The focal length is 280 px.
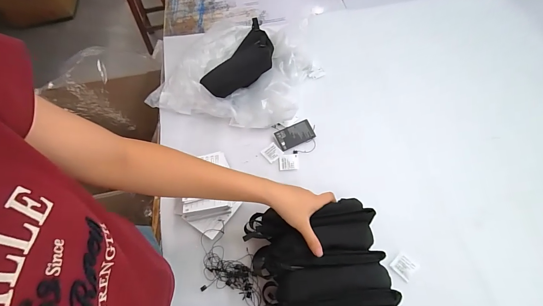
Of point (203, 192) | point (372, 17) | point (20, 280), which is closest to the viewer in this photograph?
point (20, 280)

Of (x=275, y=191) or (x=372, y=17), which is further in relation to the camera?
(x=372, y=17)

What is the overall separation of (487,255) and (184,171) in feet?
1.899

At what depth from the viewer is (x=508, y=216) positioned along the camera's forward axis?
1.788 ft

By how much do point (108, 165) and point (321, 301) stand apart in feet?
1.172

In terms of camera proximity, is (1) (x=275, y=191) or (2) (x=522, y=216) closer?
(1) (x=275, y=191)

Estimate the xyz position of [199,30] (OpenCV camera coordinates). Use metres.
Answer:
(-0.233, -0.396, 0.912)

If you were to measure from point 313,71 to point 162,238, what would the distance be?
557 millimetres

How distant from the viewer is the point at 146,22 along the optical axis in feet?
6.052

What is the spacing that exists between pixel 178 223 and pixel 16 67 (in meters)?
0.411

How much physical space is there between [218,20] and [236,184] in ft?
2.326

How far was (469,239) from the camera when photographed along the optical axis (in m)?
0.555

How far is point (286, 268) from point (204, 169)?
21.0 centimetres

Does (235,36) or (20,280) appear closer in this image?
(20,280)

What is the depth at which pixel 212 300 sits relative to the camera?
1.645ft

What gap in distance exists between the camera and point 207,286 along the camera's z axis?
0.509 metres

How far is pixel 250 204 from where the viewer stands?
23.26 inches

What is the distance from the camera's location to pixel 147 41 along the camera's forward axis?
6.245 feet

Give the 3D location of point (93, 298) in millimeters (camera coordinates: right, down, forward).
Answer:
(-152, 124, 240)

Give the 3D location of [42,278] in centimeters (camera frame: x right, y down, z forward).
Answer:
(-16.3, 8.9, 20.1)

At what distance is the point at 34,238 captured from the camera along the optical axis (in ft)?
0.658

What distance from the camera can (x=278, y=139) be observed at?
657 mm

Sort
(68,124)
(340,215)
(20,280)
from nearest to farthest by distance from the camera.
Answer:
(20,280) → (68,124) → (340,215)
